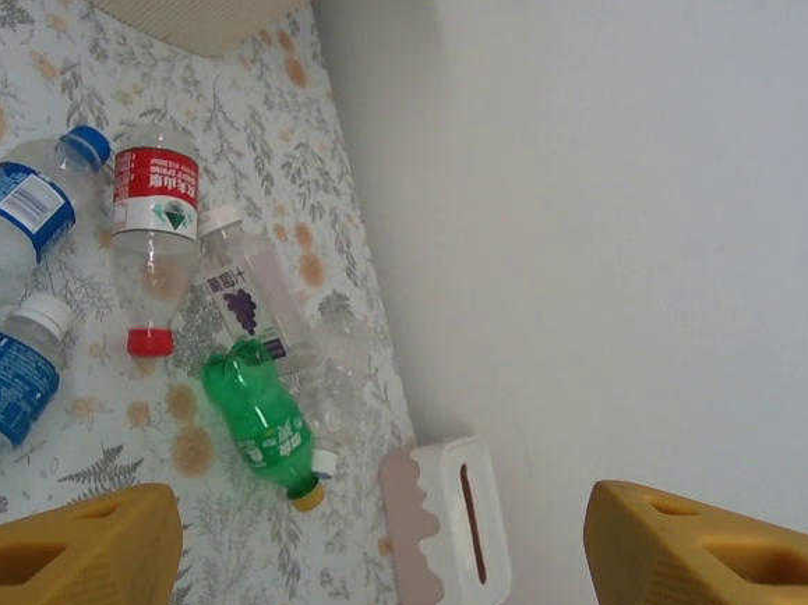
<question>Which side of the green bottle at 271,432 do I nudge, right or left, so it ends up closer to the middle of the image?</question>
<answer>left</answer>
<question>If the arm reached for the image centre instead of the green bottle at 271,432, which way would it need to shift to reach the green bottle at 271,432, right or left?</question>
<answer>left</answer>
